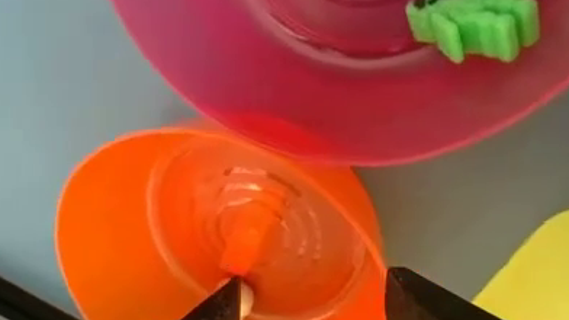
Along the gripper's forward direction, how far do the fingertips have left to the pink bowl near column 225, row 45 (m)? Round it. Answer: 0.05
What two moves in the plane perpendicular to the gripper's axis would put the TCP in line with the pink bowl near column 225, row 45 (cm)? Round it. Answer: 2 left, 5 up
